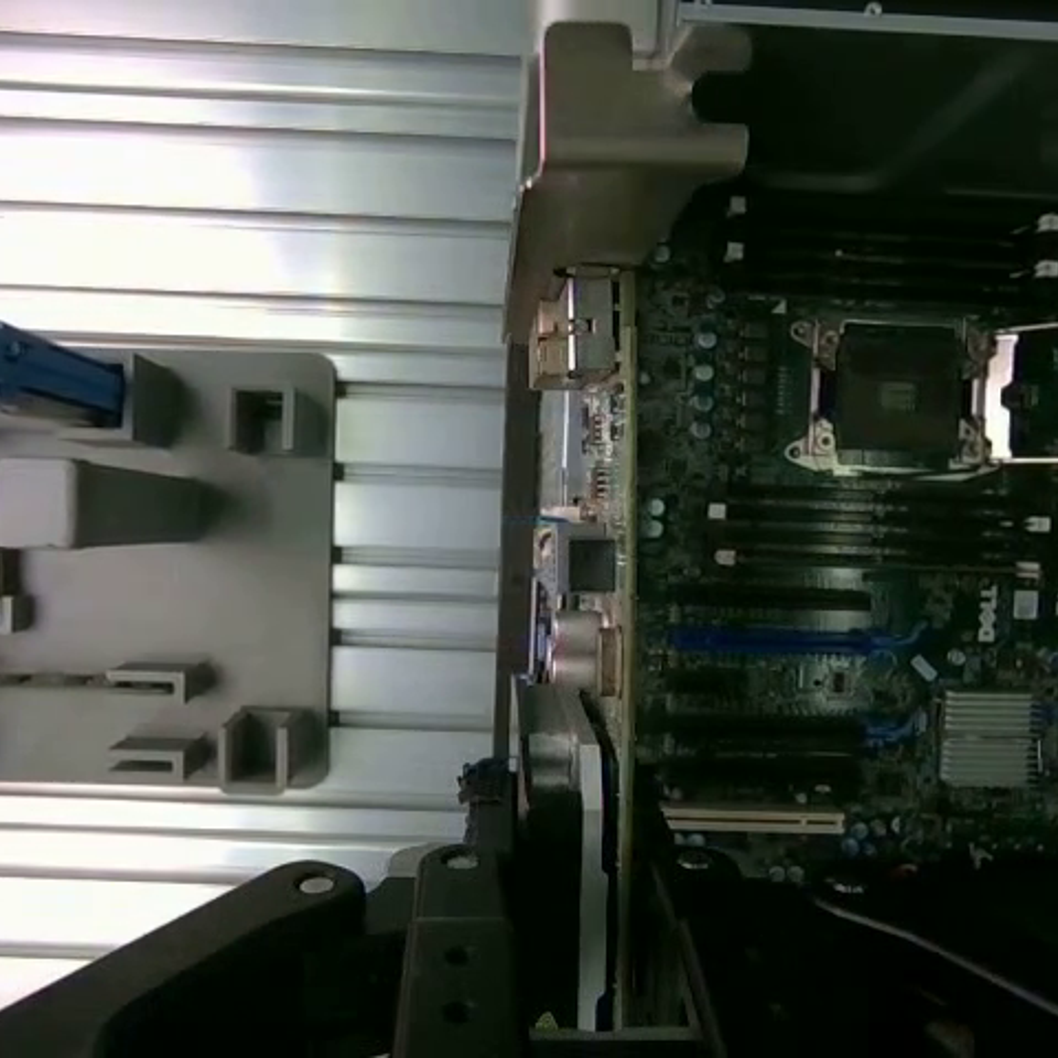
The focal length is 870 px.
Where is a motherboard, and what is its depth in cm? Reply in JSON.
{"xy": [909, 424], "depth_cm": 39.9}
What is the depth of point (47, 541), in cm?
27.1
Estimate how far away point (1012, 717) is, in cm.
40.0
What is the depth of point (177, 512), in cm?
37.9
